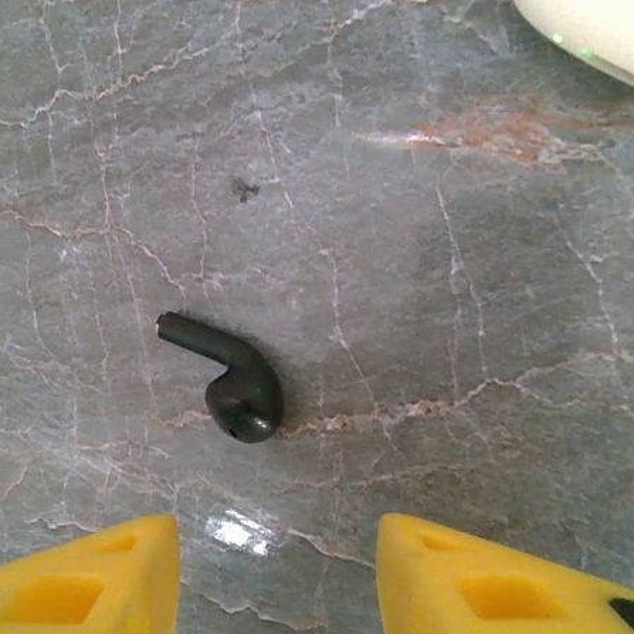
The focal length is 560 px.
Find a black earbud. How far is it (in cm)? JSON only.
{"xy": [244, 399], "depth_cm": 10.4}
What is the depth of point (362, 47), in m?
0.098
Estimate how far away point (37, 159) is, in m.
0.125
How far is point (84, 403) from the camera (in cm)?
12.9
